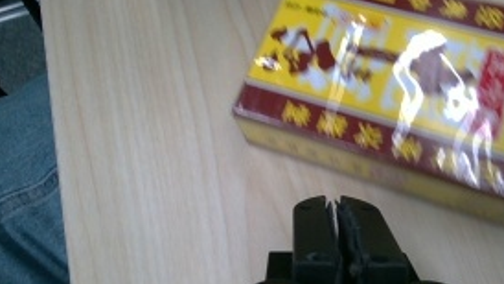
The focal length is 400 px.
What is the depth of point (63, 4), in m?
0.172
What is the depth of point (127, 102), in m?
0.155
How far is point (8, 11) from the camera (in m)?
1.006
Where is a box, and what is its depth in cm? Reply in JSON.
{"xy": [492, 106], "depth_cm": 11.2}
